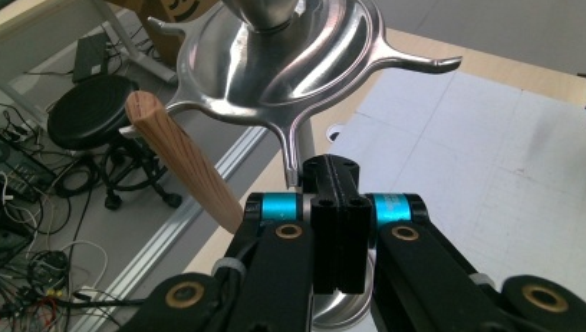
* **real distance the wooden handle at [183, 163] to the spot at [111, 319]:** 1203 millimeters
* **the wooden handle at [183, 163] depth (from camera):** 128 millimeters
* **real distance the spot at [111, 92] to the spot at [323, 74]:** 1148 millimeters
